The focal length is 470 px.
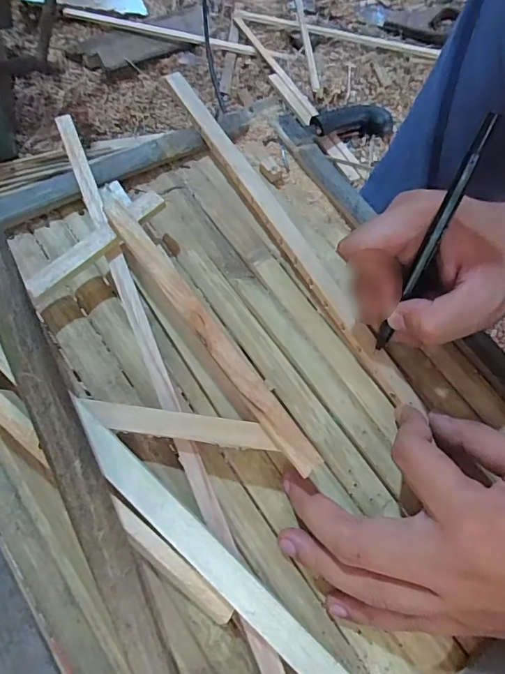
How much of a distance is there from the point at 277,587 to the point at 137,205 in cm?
23.7

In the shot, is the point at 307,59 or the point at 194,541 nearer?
the point at 194,541

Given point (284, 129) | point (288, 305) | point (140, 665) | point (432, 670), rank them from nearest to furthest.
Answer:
point (140, 665) < point (432, 670) < point (288, 305) < point (284, 129)

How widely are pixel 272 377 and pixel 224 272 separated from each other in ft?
0.263

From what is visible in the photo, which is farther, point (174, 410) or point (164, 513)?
point (174, 410)

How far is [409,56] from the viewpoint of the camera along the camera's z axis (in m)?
0.857

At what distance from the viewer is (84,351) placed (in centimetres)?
28.2

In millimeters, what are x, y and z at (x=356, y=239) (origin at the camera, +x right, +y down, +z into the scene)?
(56, -53, 254)

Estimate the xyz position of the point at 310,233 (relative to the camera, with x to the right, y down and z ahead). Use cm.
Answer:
(4.1, -7.5, 33.7)

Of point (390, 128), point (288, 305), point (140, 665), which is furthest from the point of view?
point (390, 128)

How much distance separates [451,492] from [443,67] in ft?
1.336

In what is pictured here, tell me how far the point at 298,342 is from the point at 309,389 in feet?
0.105

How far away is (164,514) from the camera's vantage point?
23.3cm

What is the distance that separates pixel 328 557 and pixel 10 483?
17.1 cm

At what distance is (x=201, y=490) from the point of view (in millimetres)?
250

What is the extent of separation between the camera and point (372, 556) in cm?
21.7

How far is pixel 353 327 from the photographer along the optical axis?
0.983 ft

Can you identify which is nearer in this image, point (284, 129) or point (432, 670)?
point (432, 670)

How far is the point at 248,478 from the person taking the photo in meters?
0.266

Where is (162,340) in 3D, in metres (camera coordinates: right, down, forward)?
(-0.056, 0.002, 0.294)

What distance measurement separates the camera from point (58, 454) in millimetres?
218

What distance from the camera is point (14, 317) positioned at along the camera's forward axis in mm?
229

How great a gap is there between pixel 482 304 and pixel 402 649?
184 millimetres
